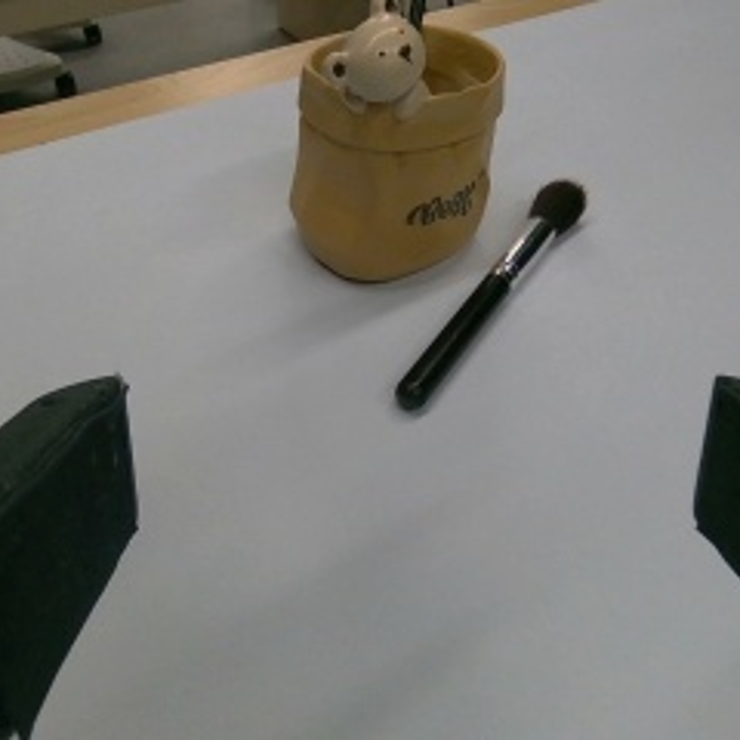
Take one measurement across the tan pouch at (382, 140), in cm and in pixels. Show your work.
Real span ≈ 7.4 cm
Endpoints: (301, 134), (492, 149)
Apparent span = √((492 - 301)² + (149 - 134)²) = 192 px
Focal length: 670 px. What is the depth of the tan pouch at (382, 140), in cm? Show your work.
Depth = focal length × real span / apparent span = 670 × 7.4 / 192 = 25.8 cm
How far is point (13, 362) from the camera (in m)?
0.249
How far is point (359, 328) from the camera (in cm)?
26.2
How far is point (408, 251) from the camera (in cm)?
26.7
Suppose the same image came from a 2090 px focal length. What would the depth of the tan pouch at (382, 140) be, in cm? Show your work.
Depth = focal length × real span / apparent span = 2090 × 7.4 / 192 = 80.6 cm
